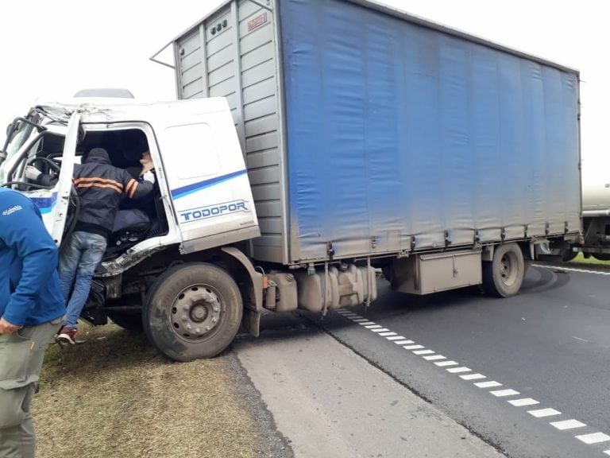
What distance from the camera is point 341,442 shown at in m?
3.53

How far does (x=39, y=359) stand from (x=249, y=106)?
4.22m

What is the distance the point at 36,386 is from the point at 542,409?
3.80m

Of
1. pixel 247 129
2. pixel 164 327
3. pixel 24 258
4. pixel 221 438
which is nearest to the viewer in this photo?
pixel 24 258

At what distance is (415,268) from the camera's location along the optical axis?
7441 mm

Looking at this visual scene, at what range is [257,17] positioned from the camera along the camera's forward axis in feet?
19.5

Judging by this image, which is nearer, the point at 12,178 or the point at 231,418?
the point at 231,418

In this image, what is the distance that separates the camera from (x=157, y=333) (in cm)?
511

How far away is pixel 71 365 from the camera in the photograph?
5.35m

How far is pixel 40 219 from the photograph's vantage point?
2.86 m

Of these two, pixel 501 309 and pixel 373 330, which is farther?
pixel 501 309

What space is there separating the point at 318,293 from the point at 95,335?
3.17 metres

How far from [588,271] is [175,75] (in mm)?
11082

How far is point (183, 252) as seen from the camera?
5.17m

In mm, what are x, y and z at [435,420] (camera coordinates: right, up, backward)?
(1028, -1503, -3889)

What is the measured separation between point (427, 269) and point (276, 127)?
331 centimetres

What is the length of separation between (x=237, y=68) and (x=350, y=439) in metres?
4.71

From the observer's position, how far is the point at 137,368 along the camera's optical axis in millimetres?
5172

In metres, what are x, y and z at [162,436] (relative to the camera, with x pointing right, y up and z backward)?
(-1.01, -1.48, -3.52)

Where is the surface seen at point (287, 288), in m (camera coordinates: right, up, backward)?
(-0.21, -0.72, -6.04)

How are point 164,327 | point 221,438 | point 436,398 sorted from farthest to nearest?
point 164,327 → point 436,398 → point 221,438

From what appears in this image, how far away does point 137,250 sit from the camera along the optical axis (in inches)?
198

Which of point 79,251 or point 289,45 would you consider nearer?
point 79,251
